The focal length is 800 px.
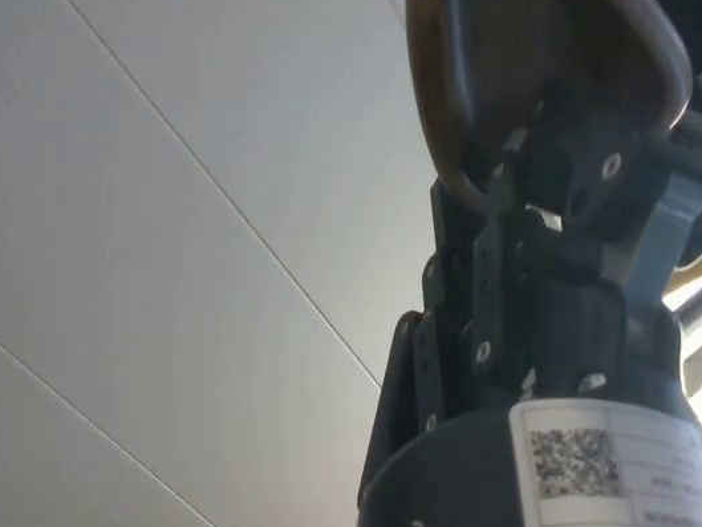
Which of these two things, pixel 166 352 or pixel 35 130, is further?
pixel 166 352

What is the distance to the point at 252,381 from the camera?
1354 mm

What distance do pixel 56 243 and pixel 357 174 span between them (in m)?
0.460

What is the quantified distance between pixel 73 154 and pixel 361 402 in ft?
2.133

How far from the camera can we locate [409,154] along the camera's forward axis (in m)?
1.310

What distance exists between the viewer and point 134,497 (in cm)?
134.8

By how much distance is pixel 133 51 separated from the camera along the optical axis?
111.5cm

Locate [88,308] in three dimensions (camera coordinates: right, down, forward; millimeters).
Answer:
(-388, 67, 1210)

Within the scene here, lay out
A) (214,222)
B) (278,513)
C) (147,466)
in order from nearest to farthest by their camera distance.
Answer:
(214,222) → (147,466) → (278,513)

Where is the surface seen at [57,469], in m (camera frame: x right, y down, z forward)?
(-0.457, 0.322, 1.279)

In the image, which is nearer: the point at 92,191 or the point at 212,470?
the point at 92,191

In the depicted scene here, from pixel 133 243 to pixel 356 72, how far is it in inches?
16.58

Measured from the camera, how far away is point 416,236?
1.364 meters

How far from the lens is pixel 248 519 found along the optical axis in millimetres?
1458

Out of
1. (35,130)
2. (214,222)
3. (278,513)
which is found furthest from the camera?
(278,513)

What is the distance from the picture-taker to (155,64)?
1131 millimetres

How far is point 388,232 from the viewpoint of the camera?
1.345 m

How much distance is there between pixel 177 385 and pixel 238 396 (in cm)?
10.6

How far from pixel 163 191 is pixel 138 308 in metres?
0.185

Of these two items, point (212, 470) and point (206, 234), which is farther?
point (212, 470)

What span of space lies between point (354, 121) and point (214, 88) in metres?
0.223

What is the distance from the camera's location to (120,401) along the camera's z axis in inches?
50.31

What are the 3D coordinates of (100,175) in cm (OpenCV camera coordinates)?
(-35.1, -12.3, 115.4)
